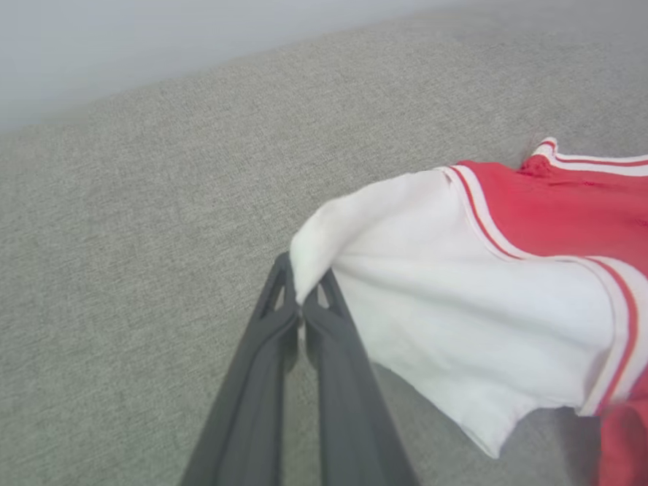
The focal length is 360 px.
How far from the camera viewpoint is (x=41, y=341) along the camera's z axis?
164 millimetres

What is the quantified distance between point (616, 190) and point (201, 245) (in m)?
0.237

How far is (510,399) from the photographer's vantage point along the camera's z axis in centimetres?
14.1

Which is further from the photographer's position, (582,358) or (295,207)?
(295,207)

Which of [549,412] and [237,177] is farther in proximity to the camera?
[237,177]

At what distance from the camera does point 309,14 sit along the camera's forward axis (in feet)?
1.414

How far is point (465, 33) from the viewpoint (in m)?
0.304

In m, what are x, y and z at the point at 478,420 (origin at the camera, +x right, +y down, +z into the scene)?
(0.060, 0.070, 0.141)

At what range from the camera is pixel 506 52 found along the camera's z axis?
28.8 centimetres

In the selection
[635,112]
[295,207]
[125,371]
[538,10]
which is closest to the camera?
[125,371]

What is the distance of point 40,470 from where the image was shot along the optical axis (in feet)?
0.459

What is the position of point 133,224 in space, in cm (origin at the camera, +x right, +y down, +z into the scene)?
(-10.6, -1.0, 19.6)

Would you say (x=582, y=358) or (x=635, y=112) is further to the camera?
(x=635, y=112)

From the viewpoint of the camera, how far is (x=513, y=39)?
0.300m

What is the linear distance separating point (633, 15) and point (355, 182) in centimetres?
36.5

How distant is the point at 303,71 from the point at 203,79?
0.076m

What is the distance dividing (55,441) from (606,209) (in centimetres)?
28.7

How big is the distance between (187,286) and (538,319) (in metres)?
0.153

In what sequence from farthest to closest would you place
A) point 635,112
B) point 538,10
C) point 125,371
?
point 538,10
point 635,112
point 125,371

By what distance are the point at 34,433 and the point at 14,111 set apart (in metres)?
0.373

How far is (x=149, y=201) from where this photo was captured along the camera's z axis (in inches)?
8.01

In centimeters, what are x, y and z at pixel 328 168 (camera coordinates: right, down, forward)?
(0.3, -4.5, 21.8)

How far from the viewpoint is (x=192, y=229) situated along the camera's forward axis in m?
0.195
